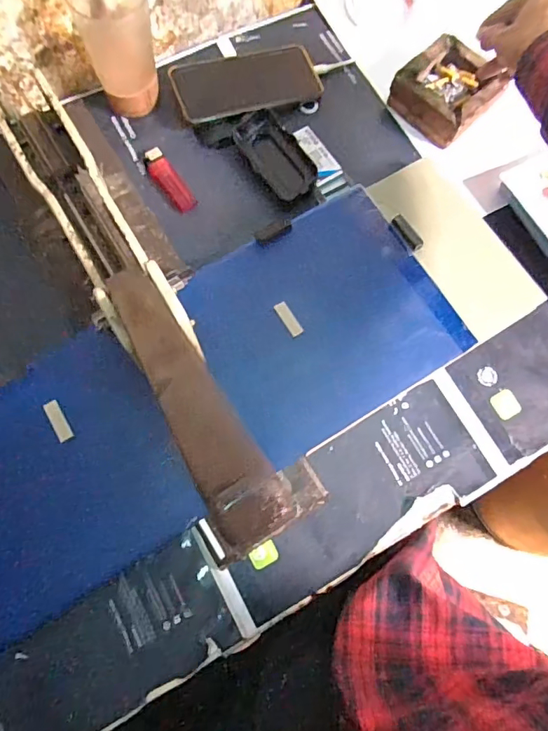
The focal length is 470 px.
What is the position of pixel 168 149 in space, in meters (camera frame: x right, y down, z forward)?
(-0.121, -0.248, 0.538)

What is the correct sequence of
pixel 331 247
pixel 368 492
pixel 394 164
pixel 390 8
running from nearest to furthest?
pixel 368 492, pixel 331 247, pixel 394 164, pixel 390 8

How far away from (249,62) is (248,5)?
0.105m

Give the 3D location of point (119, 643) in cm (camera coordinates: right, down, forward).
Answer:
(-13.4, 24.1, 40.6)

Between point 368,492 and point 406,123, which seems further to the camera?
point 406,123

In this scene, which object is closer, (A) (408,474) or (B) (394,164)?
(A) (408,474)

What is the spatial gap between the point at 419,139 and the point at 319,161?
0.133 meters

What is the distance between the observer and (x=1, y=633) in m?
0.393

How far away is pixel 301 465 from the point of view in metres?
0.429

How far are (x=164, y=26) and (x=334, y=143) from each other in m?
0.245

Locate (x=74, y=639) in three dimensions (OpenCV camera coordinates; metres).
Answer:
(-0.173, 0.238, 0.406)

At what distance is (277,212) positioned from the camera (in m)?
0.514

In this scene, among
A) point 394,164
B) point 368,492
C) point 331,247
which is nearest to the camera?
point 368,492

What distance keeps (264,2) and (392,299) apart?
0.428m

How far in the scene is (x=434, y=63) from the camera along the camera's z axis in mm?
553

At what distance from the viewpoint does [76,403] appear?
462mm

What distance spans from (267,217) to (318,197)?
0.061m

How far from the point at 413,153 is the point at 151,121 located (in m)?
0.313

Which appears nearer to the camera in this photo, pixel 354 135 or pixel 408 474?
pixel 408 474

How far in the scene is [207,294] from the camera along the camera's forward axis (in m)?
0.471

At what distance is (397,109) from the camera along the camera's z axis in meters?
0.560

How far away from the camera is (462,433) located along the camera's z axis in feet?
1.527

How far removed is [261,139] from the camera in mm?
533
